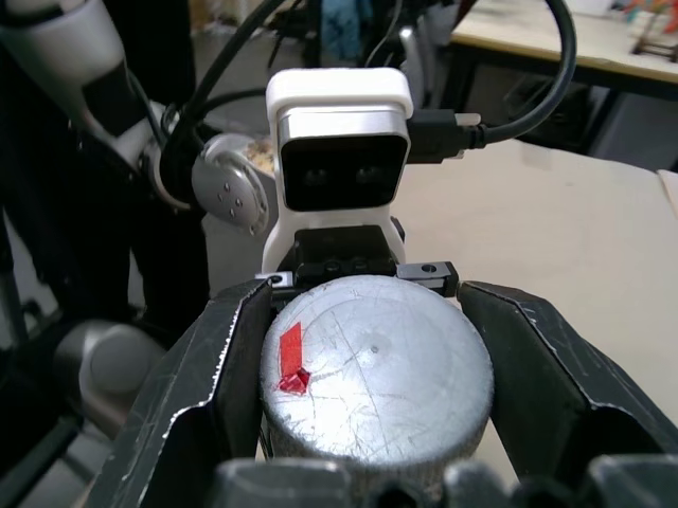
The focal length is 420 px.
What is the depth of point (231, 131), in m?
0.275
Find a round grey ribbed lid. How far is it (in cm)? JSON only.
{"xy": [396, 401], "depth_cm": 7.4}
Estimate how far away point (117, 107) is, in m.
0.297
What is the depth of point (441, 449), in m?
0.068
